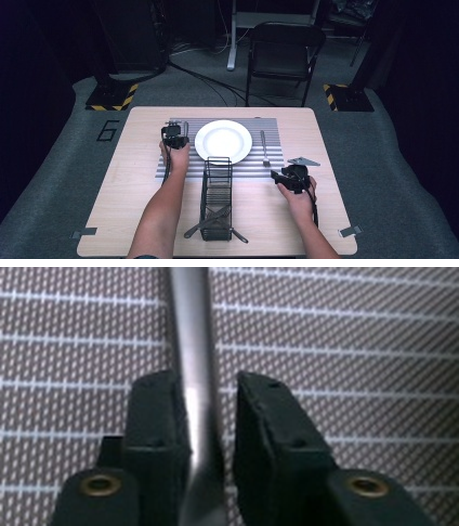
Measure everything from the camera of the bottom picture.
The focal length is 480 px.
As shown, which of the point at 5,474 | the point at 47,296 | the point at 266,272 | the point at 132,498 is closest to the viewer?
the point at 132,498

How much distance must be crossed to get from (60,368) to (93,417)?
15 millimetres

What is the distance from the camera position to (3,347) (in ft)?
0.366

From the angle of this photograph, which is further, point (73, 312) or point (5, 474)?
point (73, 312)

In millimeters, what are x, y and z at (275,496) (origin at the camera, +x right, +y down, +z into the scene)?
(7, 16, 77)

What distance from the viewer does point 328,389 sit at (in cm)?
13.0

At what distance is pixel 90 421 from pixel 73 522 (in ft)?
0.174

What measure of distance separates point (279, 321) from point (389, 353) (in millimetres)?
32

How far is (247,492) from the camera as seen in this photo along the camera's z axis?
88 millimetres

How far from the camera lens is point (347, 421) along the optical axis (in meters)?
0.128

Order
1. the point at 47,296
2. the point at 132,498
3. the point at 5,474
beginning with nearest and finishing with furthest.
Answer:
the point at 132,498, the point at 5,474, the point at 47,296

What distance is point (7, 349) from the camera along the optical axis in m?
0.112

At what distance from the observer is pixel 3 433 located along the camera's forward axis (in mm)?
104

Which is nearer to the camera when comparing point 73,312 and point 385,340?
point 73,312

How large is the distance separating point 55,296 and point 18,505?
0.180 ft

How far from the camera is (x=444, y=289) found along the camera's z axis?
0.156m

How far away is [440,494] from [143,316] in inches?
3.45

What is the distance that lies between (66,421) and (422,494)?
8.9 cm

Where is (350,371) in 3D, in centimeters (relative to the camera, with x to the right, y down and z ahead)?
(3.2, -0.7, 13.5)

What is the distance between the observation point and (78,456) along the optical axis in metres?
0.106

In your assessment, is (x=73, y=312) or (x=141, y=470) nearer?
(x=141, y=470)

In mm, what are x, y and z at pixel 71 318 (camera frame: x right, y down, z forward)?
(-41, -20, 119)

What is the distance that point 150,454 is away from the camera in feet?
0.234
